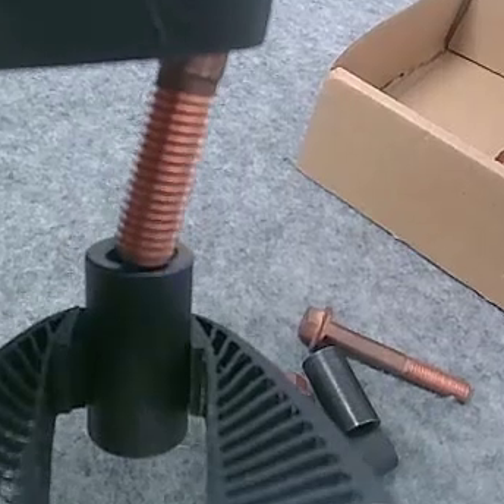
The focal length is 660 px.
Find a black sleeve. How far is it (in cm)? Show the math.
Position in the image: (136, 349)
Endpoints: (70, 346), (190, 349)
Size in pixels = sqrt((190 - 70)^2 + (349 - 346)^2) = 120 px
Actual size: about 2.2 cm
Depth = focal length * actual size / size in pixels = 660 * 2.2 / 120 = 12.1 cm
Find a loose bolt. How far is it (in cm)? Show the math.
Position in the image: (383, 358)
Endpoints: (300, 321), (468, 382)
Size in pixels = sqrt((468 - 300)^2 + (382 - 321)^2) = 179 px
Actual size: about 7.5 cm
Depth = focal length * actual size / size in pixels = 660 * 7.5 / 179 = 27.7 cm
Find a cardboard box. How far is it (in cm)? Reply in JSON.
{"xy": [454, 210], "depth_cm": 30.8}
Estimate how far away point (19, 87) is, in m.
0.379
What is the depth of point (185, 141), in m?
0.109
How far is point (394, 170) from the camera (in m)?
0.320
